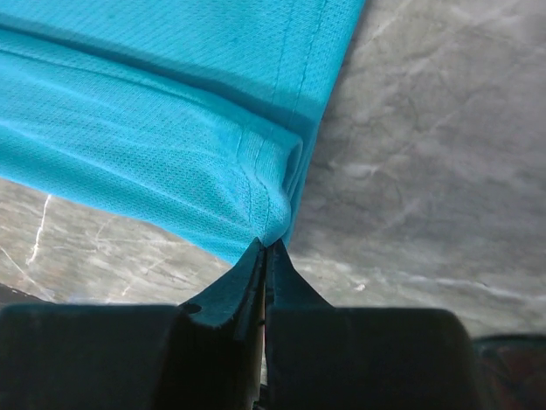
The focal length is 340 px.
<question>What's the z-distance of the spot at (177, 38) from the camera?</question>
<answer>around 4.1 inches</answer>
<question>Calculate the distance from the spot at (499, 11) to the spot at (319, 136).</question>
<answer>around 2.3 inches</answer>
<question>I'd like the distance from the camera to the spot at (499, 11).</question>
<answer>around 3.0 inches</answer>
<question>The spot at (79, 66) — depth?</question>
<answer>around 4.7 inches</answer>
<question>What depth would a depth sensor at the camera report for the spot at (107, 85)?</question>
<answer>around 4.8 inches</answer>
<question>Estimate the camera's range to the spot at (525, 148).</question>
<answer>around 3.9 inches</answer>
<question>Work out whether the spot at (319, 136) or the spot at (126, 249) is the more distant one.</question>
<answer>the spot at (126, 249)</answer>
<question>Q: distance between the spot at (177, 38) and the spot at (107, 85)?</question>
<answer>around 1.4 inches</answer>
